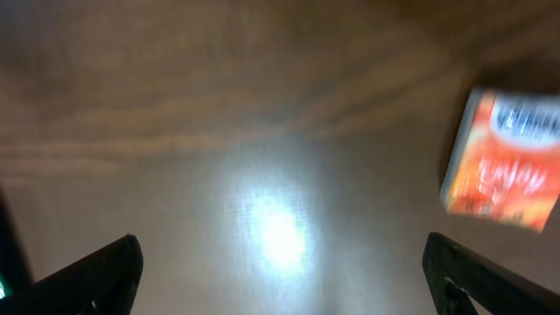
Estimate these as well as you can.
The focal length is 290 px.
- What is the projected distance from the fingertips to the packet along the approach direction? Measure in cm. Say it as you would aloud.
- Six centimetres
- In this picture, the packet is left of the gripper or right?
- Right
